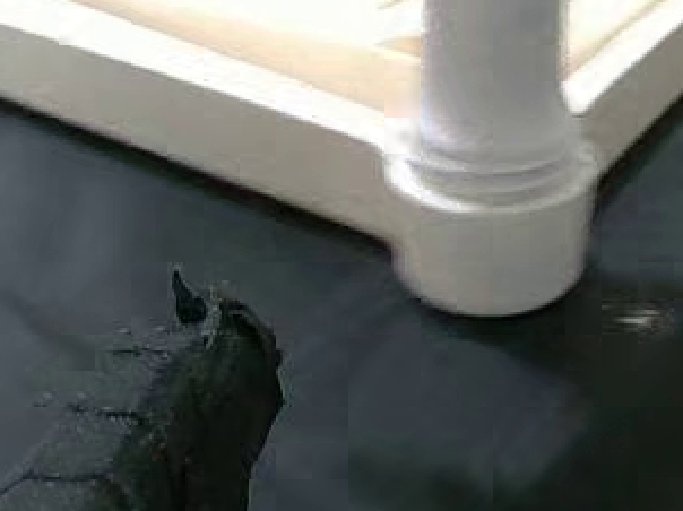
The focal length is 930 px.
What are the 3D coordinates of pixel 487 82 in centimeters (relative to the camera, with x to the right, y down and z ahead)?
(3.5, -4.2, 21.9)

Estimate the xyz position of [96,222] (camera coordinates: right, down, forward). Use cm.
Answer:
(-7.7, -1.1, 31.2)

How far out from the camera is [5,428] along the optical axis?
9.40 inches

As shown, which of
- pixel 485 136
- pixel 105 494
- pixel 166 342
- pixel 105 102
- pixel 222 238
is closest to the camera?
pixel 105 494

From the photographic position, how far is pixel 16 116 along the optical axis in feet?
1.254

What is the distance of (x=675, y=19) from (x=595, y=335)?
0.542 ft

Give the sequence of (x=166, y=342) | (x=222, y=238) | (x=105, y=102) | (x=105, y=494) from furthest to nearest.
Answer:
(x=105, y=102) → (x=222, y=238) → (x=166, y=342) → (x=105, y=494)

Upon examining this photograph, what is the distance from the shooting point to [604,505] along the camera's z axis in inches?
8.40

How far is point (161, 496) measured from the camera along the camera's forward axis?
3.08 inches

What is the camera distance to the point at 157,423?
0.262 ft

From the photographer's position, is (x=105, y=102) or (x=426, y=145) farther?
(x=105, y=102)

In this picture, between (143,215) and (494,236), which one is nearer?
(494,236)

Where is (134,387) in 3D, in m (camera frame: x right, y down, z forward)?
(-0.018, 0.011, 0.085)

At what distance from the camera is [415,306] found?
25.7cm

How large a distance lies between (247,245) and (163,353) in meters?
0.200

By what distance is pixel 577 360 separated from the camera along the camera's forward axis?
0.231 meters

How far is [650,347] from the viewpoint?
23.2 centimetres

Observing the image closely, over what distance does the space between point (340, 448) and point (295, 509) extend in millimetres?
19

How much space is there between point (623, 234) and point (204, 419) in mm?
210

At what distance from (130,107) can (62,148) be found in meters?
0.032

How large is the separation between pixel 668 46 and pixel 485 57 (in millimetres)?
148

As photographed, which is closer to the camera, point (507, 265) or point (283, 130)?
point (507, 265)

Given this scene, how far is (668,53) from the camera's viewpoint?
33.0cm
